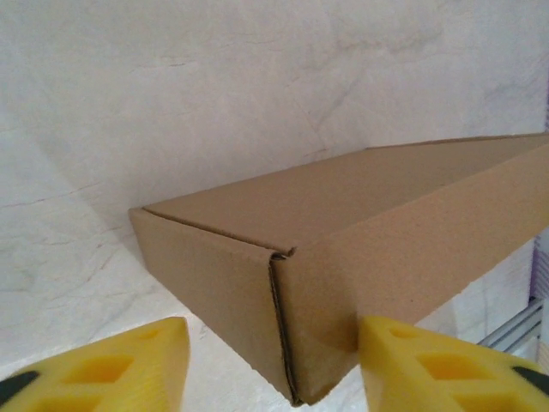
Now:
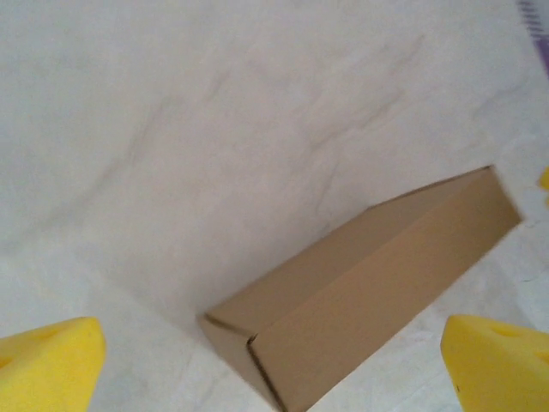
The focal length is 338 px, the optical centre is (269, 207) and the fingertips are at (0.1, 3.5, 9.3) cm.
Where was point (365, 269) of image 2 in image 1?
[448, 199]
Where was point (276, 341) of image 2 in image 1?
[321, 267]
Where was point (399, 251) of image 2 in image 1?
[483, 190]
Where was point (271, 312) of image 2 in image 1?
[296, 221]
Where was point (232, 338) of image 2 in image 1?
[211, 246]
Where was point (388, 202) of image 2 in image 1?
[394, 146]
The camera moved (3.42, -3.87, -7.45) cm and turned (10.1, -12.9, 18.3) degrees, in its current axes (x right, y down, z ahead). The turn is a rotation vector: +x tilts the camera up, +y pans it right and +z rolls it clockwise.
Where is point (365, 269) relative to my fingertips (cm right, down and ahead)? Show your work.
Match in image 1: (448, 199)
Lens distortion: small
Without the rotation = (448, 199) rotated by (-10.1, 12.9, -18.3) degrees = (554, 183)
Shift in x = 554 - 365 = 189 px
Pixels from centre = 554 - 269 = 285 px
Depth = (focal length * move right - pixels from centre * move ahead) / shift = (338 * 3.42 - 285 * (-7.45)) / 189 = (1155.96 - (-2123.25)) / 189 = 3279.21 / 189 = 17.4 cm
Right of the camera = (x - centre x) * depth / focal length = (365 - 269) * 17.4 / 338 = 4.9 cm
Down from the camera = (y - centre y) * depth / focal length = (269 - 207) * 17.4 / 338 = 3.2 cm
From the fingertips = (right, down, depth) - fingertips = (4.9, 3.2, 17.4) - (0.1, 3.5, 9.3) = (4.8, -0.3, 8.1) cm
If I closed now, would that point be between the fingertips? no
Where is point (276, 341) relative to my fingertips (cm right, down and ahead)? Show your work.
Match in image 1: (321, 267)
Lens distortion: small
Without the rotation = (321, 267) rotated by (-10.1, 12.9, -18.3) degrees = (435, 302)
Shift in x = 435 - 276 = 159 px
Pixels from centre = 435 - 269 = 166 px
Depth = (focal length * move right - pixels from centre * move ahead) / shift = (338 * 3.42 - 166 * (-7.45)) / 159 = (1155.96 - (-1236.7)) / 159 = 2392.66 / 159 = 15.0 cm
Right of the camera = (x - centre x) * depth / focal length = (276 - 269) * 15.0 / 338 = 0.3 cm
Down from the camera = (y - centre y) * depth / focal length = (341 - 207) * 15.0 / 338 = 5.9 cm
From the fingertips = (right, down, depth) - fingertips = (0.3, 5.9, 15.0) - (0.1, 3.5, 9.3) = (0.2, 2.4, 5.7) cm
If I closed now, would that point be between the fingertips? no
